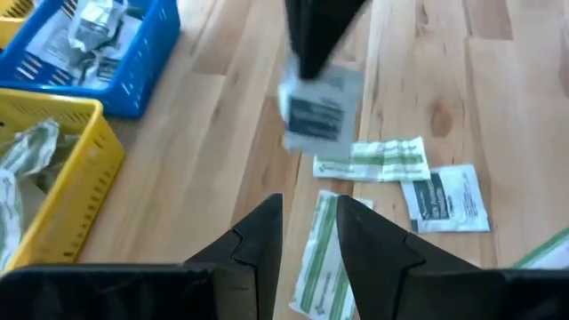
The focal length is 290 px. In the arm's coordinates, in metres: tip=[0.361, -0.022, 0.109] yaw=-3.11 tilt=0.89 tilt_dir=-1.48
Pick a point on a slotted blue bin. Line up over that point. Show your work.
Slotted blue bin: pixel (125, 97)
Where the gripper would land: (313, 267)
Gap right in the picture ~ -0.146 m
Gap up in the picture ~ 0.127 m
Picture right, in the arm's axes = (cos(yaw), sin(yaw)) = (cos(-3.11), sin(-3.11)) = (-1.000, -0.032)
Picture up, in the arm's axes = (-sin(yaw), cos(yaw)) = (0.032, -1.000)
Move = gap right * picture right + gap up * picture up = -0.146 * (-1.000, -0.032) + 0.127 * (0.032, -1.000) = (0.150, -0.122) m
Target = tip + move = (0.361, -0.022) + (0.150, -0.122) = (0.511, -0.144) m
Length of the move = sqrt(0.150**2 + (-0.122)**2) = 0.193 m
Lined up before moving (within 0.02 m)? 0.193 >= 0.02, so no
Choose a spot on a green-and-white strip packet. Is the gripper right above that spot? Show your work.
Green-and-white strip packet: pixel (386, 161)
Where the gripper would land: (313, 267)
Gap right in the picture ~ 0.061 m
Gap up in the picture ~ 0.075 m
Picture right, in the arm's axes = (cos(yaw), sin(yaw)) = (cos(-3.11), sin(-3.11)) = (-1.000, -0.032)
Picture up, in the arm's axes = (-sin(yaw), cos(yaw)) = (0.032, -1.000)
Move = gap right * picture right + gap up * picture up = 0.061 * (-1.000, -0.032) + 0.075 * (0.032, -1.000) = (-0.059, -0.077) m
Target = tip + move = (0.361, -0.022) + (-0.059, -0.077) = (0.302, -0.099) m
Length of the move = sqrt((-0.059)**2 + (-0.077)**2) = 0.097 m
Lined up (within 0.02 m)? 0.097 >= 0.02, so no
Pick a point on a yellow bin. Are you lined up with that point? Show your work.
Yellow bin: pixel (56, 234)
Where the gripper would land: (313, 267)
Gap right in the picture ~ -0.170 m
Gap up in the picture ~ 0.016 m
Picture right, in the arm's axes = (cos(yaw), sin(yaw)) = (cos(-3.11), sin(-3.11)) = (-1.000, -0.032)
Picture up, in the arm's axes = (-sin(yaw), cos(yaw)) = (0.032, -1.000)
Move = gap right * picture right + gap up * picture up = -0.170 * (-1.000, -0.032) + 0.016 * (0.032, -1.000) = (0.171, -0.011) m
Target = tip + move = (0.361, -0.022) + (0.171, -0.011) = (0.532, -0.033) m
Length of the move = sqrt(0.171**2 + (-0.011)**2) = 0.171 m
Lined up (within 0.02 m)? 0.171 >= 0.02, so no
